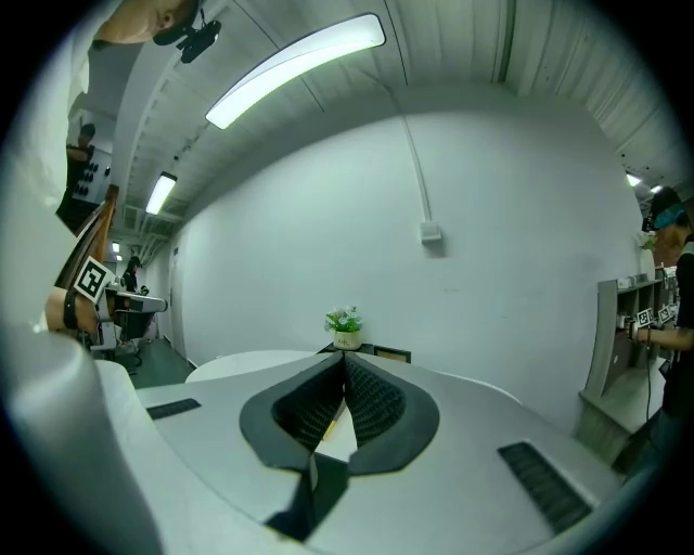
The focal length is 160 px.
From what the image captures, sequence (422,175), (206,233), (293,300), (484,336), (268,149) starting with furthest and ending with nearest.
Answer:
1. (206,233)
2. (268,149)
3. (293,300)
4. (422,175)
5. (484,336)

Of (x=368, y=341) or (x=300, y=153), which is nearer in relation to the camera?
(x=368, y=341)

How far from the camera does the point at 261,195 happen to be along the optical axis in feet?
3.857

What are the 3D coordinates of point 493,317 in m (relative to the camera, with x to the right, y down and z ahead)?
(0.639, 0.188, 0.565)

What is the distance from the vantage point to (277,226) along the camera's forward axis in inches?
42.01

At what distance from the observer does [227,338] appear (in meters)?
1.237

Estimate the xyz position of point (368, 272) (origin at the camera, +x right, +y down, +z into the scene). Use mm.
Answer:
(102, -7, 802)

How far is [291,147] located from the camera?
111.3 cm

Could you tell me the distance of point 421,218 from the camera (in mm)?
721

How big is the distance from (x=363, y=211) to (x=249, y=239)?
92.5 centimetres

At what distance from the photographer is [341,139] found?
3.065 feet

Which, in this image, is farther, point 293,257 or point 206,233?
point 206,233

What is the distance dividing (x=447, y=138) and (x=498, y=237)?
2.027ft

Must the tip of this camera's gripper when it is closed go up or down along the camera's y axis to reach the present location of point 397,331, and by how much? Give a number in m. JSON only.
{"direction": "down", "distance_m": 0.213}

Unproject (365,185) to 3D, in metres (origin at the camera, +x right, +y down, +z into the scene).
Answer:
(0.102, -0.487, 0.841)

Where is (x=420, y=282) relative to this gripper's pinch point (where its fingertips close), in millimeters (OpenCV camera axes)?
(335, -16, 598)

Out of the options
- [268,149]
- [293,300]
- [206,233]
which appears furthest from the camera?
[206,233]

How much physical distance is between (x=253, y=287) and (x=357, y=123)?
139.7cm

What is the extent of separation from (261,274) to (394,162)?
43.57 inches

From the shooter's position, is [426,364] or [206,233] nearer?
[426,364]

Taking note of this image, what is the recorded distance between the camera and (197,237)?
1.666 metres

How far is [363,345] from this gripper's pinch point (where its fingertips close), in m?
0.680

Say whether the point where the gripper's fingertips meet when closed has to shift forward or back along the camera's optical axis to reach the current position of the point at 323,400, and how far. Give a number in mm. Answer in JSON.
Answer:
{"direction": "back", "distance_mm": 23}

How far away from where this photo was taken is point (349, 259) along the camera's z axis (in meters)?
0.843

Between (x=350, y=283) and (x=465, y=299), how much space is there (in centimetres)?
54.4

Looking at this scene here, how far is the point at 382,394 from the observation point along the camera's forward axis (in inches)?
2.78

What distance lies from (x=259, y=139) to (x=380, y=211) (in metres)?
1.509
